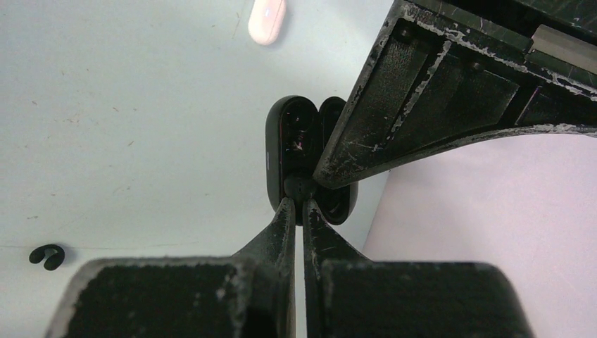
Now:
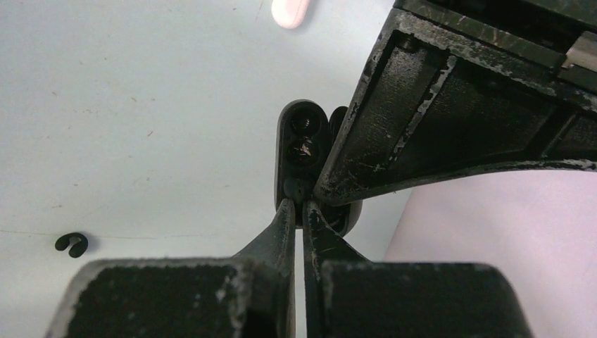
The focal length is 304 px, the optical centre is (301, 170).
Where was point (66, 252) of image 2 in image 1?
[41, 265]
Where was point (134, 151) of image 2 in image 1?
[114, 160]
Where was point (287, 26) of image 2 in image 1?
[263, 42]
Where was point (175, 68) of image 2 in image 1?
[156, 80]
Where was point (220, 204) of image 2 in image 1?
[200, 212]
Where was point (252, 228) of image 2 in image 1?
[232, 235]
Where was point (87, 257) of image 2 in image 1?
[65, 268]
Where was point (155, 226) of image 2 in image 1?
[135, 235]
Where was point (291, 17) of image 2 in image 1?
[266, 34]
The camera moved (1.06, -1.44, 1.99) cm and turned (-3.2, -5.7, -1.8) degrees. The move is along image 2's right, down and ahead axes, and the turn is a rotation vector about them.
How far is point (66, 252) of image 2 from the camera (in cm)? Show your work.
Same point in image 1: (41, 265)
Lens distortion: small
With the camera's turn undone = (41, 265) rotated by (3.2, 5.7, 1.8) degrees = (90, 233)
Parallax in x = 90 - 66 = 24 px
Pixels from centre = 90 - 301 = -211 px
Depth = (focal length * move right - pixels from centre * move ahead) / parallax = (304 * 1.06 - (-211) * 1.99) / 24 = (322.24 - (-419.89)) / 24 = 742.13 / 24 = 30.9 cm
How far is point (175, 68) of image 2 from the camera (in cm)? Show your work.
Same point in image 1: (156, 80)
Lens distortion: small
With the camera's turn undone = (156, 80) rotated by (3.2, 5.7, 1.8) degrees = (192, 61)
Parallax in x = 192 - 175 = 17 px
Pixels from centre = 192 - 301 = -109 px
Depth = (focal length * move right - pixels from centre * move ahead) / parallax = (304 * 1.06 - (-109) * 1.99) / 17 = (322.24 - (-216.91)) / 17 = 539.15 / 17 = 31.7 cm
